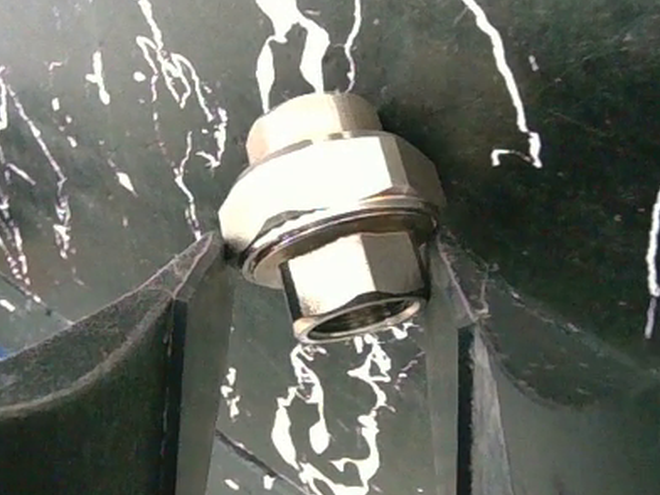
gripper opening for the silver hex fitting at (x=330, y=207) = 4.0 centimetres
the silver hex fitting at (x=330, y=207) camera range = 13.0 centimetres
